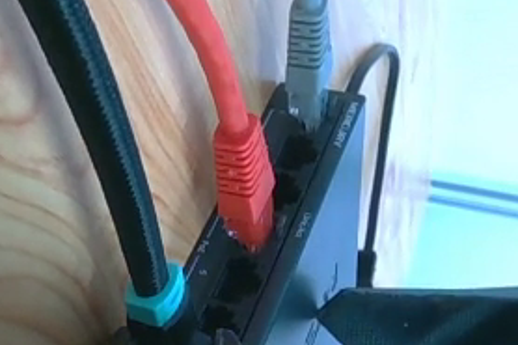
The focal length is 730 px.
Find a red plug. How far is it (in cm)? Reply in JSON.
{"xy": [245, 172], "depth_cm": 15.6}
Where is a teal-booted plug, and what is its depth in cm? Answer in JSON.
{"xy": [157, 308], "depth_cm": 12.8}
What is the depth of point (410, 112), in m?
0.51
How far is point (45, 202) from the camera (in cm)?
11.3
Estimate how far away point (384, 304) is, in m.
0.21
